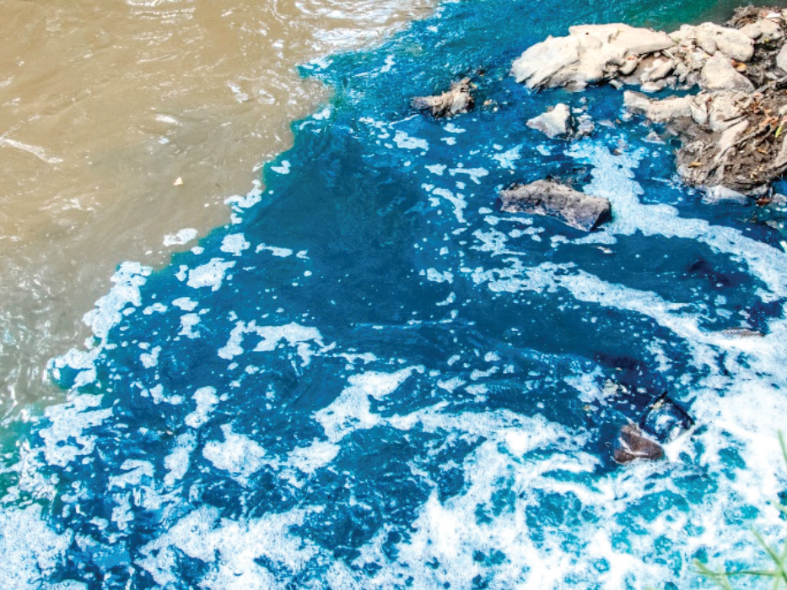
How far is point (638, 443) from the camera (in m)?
3.225
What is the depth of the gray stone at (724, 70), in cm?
536.9
